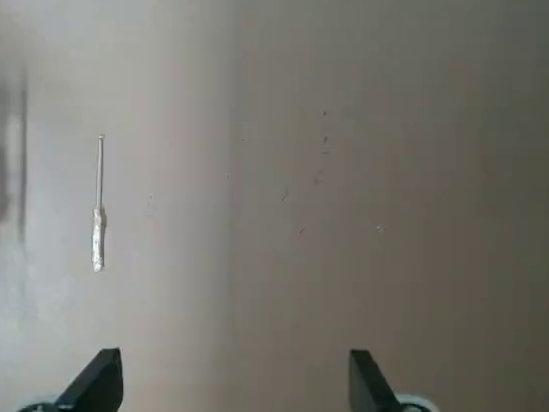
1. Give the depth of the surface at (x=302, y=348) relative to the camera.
22.7 inches.
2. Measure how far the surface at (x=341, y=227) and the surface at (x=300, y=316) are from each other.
5.7 inches.
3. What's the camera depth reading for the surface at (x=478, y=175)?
22.6 inches.
